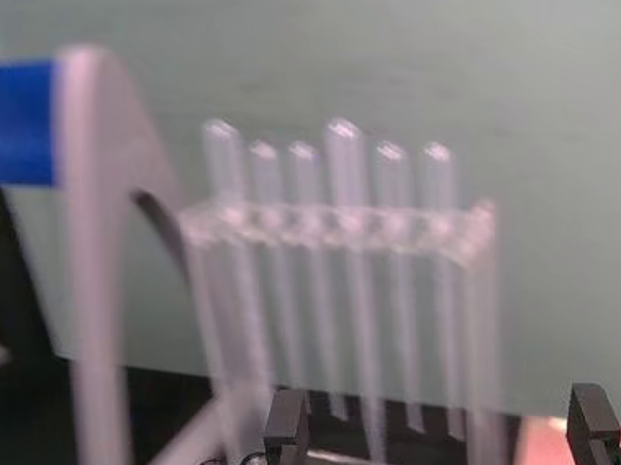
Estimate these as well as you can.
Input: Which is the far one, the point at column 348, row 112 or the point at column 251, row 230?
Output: The point at column 348, row 112 is further away.
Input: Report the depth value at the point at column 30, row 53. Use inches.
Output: Close to 34.3in.
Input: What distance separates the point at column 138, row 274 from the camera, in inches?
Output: Looks like 37.9in.
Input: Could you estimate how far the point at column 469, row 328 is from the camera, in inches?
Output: It's about 11.7in away.
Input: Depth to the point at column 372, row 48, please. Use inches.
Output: 26.9in, roughly.
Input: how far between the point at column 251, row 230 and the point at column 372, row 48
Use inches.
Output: 16.1in or so.
